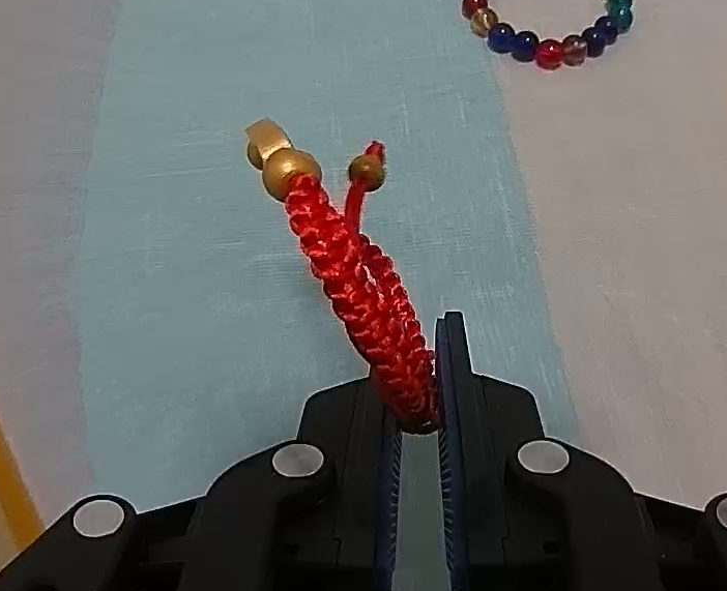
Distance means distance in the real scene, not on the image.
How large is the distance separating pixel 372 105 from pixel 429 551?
145mm

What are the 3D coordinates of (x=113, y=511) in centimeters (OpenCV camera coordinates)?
(-3.0, 2.7, 7.0)

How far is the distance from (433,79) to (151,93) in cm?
10.6

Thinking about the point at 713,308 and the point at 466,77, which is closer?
the point at 713,308

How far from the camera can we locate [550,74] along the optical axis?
208 millimetres

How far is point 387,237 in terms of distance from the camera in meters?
0.196

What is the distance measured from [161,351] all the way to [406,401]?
113 millimetres

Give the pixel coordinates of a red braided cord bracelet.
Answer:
[354, 281]

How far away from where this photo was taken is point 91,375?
19.3 cm

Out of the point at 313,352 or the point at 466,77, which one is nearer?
the point at 313,352

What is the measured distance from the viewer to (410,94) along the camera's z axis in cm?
21.1

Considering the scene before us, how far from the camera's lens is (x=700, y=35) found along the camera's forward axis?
0.209 meters

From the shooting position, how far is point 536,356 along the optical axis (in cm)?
18.2

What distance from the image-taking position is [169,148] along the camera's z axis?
214 mm

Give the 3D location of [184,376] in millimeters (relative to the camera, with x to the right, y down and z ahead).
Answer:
(-54, 26, 190)

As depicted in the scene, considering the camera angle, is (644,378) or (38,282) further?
(38,282)

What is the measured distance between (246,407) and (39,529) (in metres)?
0.085

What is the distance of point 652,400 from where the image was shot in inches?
6.87

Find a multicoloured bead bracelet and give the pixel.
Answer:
[548, 8]
